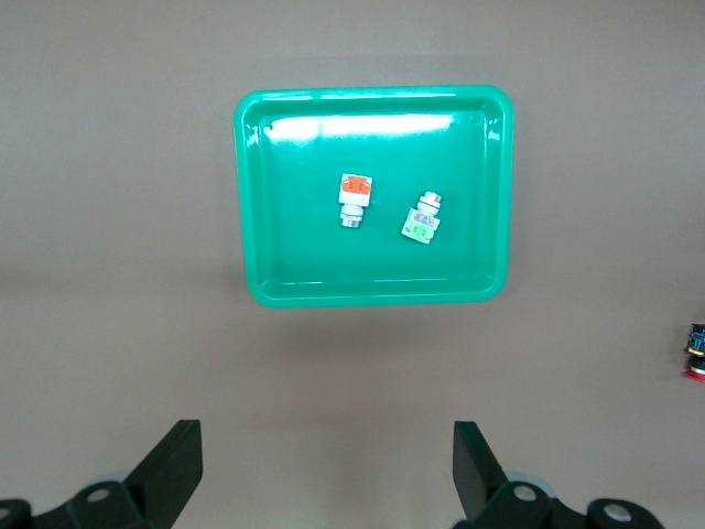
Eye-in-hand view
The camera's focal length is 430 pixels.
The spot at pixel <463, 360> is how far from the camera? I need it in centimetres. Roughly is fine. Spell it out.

Sixty centimetres.

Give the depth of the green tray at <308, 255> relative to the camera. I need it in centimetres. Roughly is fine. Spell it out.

Fifty-six centimetres.

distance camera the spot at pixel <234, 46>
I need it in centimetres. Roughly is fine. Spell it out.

Fifty-one centimetres.

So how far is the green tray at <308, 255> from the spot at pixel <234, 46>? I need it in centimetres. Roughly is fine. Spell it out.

Twenty-seven centimetres.

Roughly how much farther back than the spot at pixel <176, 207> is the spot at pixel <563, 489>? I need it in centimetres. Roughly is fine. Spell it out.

Ten centimetres.

